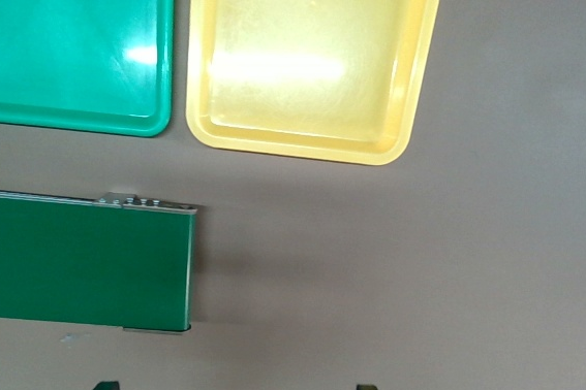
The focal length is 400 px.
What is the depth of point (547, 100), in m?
0.492
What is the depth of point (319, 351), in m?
0.595
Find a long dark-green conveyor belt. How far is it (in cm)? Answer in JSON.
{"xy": [60, 258], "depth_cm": 46.0}
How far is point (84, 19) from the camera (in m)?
0.444
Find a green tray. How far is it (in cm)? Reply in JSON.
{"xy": [49, 62], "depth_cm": 45.6}
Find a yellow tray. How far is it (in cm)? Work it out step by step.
Pixel: (307, 84)
Edges: (187, 75), (420, 83)
Apparent span = sqrt((420 - 187)^2 + (83 - 75)^2) = 233 px
True span: about 26.5 cm
Distance from the camera = focal length * true span / apparent span = 400 * 26.5 / 233 = 45.5 cm
